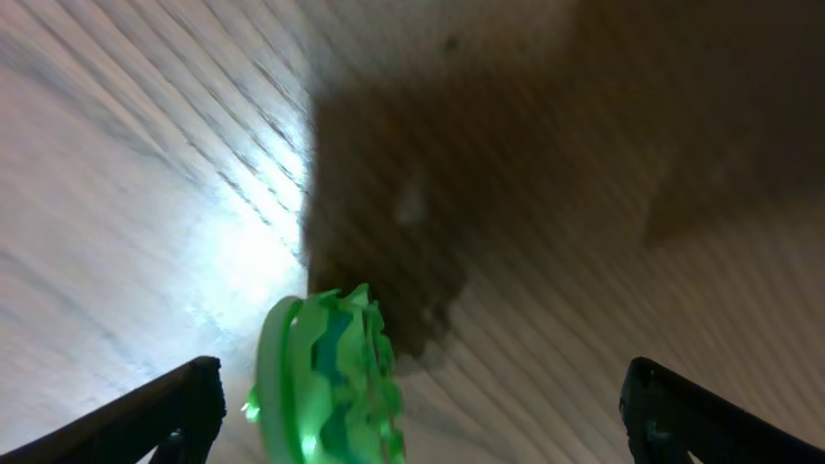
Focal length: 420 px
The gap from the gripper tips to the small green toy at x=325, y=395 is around 2.0 centimeters.
